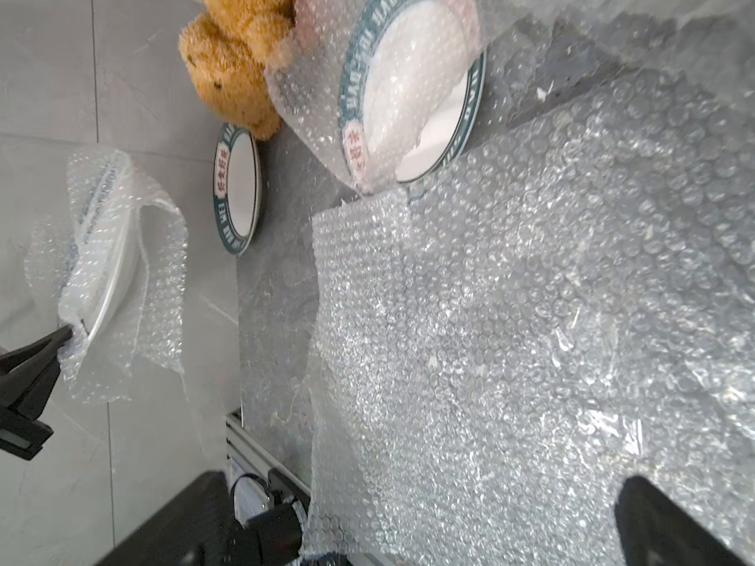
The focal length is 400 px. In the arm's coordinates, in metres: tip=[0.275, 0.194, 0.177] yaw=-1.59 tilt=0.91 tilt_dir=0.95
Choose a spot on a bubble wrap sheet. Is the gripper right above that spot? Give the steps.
Bubble wrap sheet: pixel (698, 296)
Where the gripper would land: (661, 373)
Offset right in the picture: about 0.016 m
Offset up in the picture: about 0.038 m
Picture right, in the arm's axes = (cos(yaw), sin(yaw)) = (cos(-1.59), sin(-1.59)) = (-0.019, -1.000)
Picture up, in the arm's axes = (-sin(yaw), cos(yaw)) = (1.000, -0.019)
Move = offset right * picture right + offset up * picture up = 0.016 * (-0.019, -1.000) + 0.038 * (1.000, -0.019) = (0.038, -0.017) m
New position = tip + move = (0.275, 0.194) + (0.038, -0.017) = (0.313, 0.177) m
Distance to move = sqrt(0.038^2 + (-0.017)^2) = 0.042 m
Lined up (within 0.02 m)? 0.042 >= 0.02, so no
